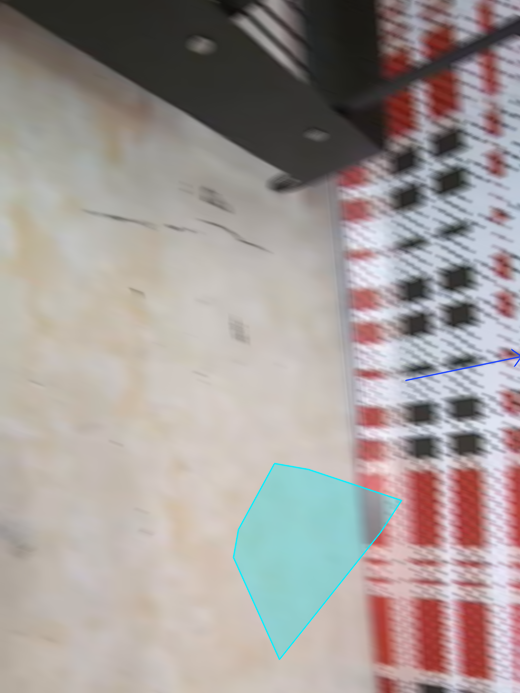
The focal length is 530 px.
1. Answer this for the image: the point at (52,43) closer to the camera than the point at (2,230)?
No
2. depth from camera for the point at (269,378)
363 mm
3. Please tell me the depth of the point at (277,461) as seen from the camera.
351 mm
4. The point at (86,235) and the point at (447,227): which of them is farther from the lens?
The point at (447,227)
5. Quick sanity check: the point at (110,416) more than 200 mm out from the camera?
Yes
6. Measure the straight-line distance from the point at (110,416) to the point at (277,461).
136 mm
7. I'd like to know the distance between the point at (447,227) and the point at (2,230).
376 mm
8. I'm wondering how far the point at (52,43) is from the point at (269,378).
197 mm
